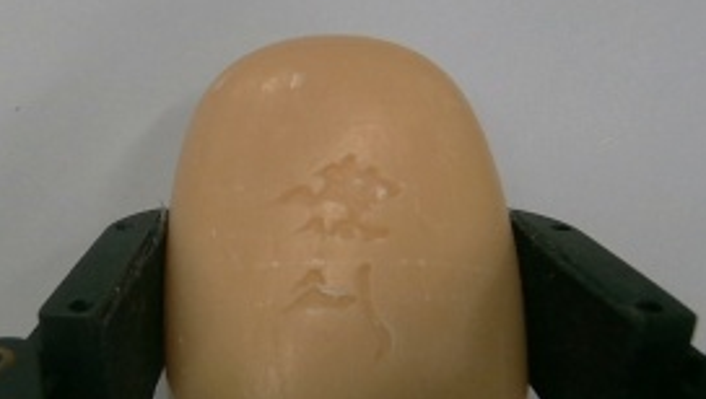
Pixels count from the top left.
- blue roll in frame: no
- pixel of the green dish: not in frame
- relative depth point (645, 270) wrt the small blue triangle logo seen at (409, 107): small blue triangle logo not visible
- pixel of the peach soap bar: (346, 283)
